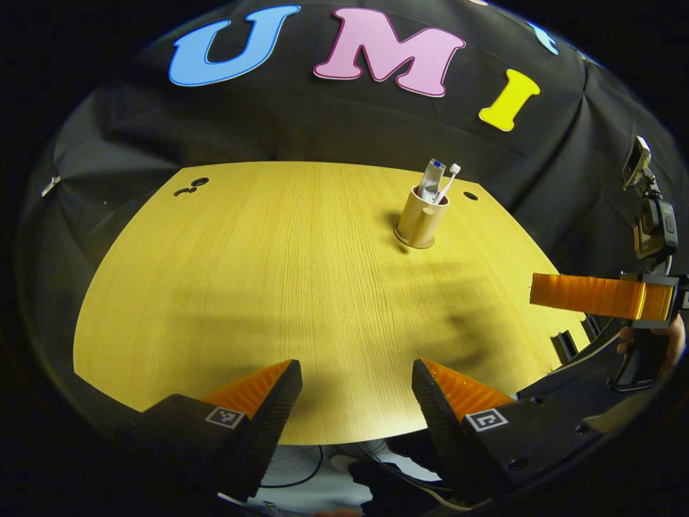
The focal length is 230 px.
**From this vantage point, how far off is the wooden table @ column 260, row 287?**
12.6 inches

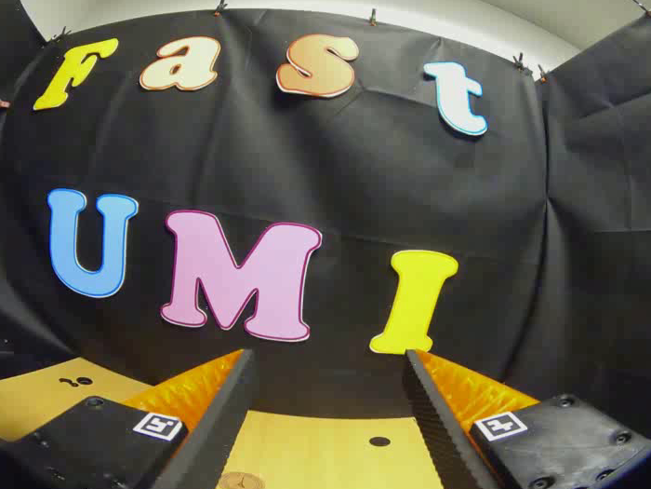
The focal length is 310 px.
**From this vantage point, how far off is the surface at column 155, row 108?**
23.0 inches

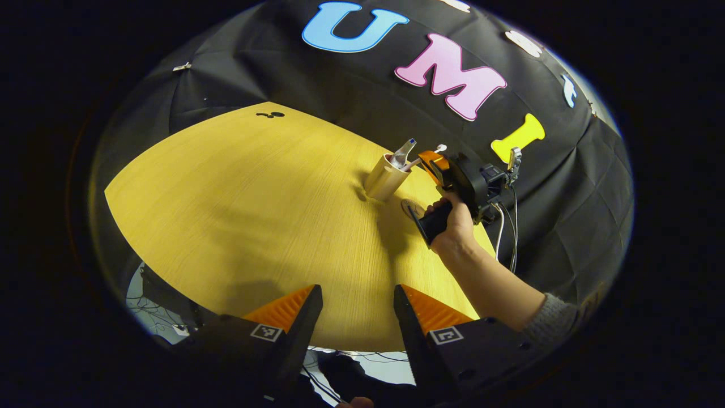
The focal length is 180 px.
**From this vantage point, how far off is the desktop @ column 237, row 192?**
10.1 inches

